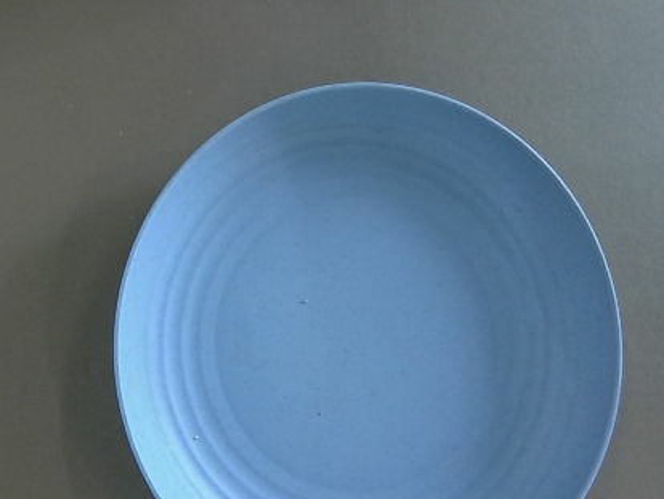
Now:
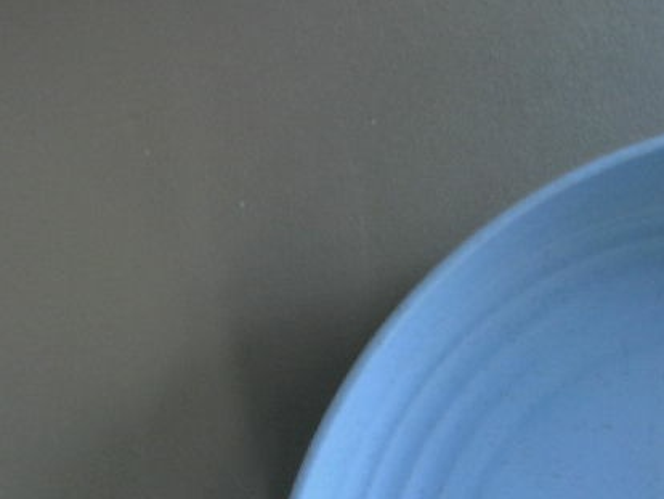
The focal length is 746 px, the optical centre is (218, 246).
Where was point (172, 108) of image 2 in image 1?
[79, 83]
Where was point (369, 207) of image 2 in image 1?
[185, 136]
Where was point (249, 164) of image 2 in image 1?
[121, 113]
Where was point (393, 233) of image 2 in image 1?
[198, 150]
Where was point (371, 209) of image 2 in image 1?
[186, 137]
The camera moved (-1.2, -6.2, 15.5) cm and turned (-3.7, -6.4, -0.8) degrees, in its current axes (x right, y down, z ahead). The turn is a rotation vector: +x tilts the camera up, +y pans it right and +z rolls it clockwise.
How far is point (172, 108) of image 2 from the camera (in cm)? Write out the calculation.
In image 1: (79, 83)
Lens distortion: small
With the camera's turn undone = (79, 83) rotated by (3.7, 6.4, 0.8) degrees = (165, 33)
Parallax in y = 33 - 108 = -75 px
Pixels from centre = 33 - 246 = -213 px
Depth = (focal length * move down - pixels from centre * move ahead) / parallax = (746 * (-6.2) - (-213) * 15.5) / (-75) = (-4625.2 - (-3301.5)) / (-75) = -1323.7 / (-75) = 17.6 cm
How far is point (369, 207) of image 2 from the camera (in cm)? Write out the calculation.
In image 1: (185, 136)
Lens distortion: small
With the camera's turn undone = (185, 136) rotated by (3.7, 6.4, 0.8) degrees = (270, 86)
Parallax in y = 86 - 207 = -121 px
Pixels from centre = 86 - 246 = -160 px
Depth = (focal length * move down - pixels from centre * move ahead) / parallax = (746 * (-6.2) - (-160) * 15.5) / (-121) = (-4625.2 - (-2480)) / (-121) = -2145.2 / (-121) = 17.7 cm
